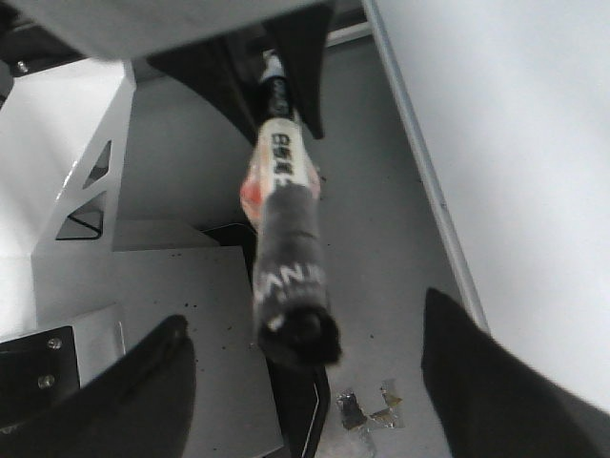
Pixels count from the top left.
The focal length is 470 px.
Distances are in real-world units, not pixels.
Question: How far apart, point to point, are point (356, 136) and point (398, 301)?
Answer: It's about 416mm.

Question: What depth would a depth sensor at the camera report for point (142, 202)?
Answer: It's about 1236mm away.

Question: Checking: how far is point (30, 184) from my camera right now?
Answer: It's about 460mm away.

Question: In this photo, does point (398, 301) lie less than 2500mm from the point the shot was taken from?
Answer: yes

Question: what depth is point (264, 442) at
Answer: About 791mm.

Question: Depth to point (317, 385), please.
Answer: It's about 993mm away.

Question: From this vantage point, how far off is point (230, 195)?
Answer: Around 1201mm.

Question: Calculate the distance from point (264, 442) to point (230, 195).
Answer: Roughly 609mm.

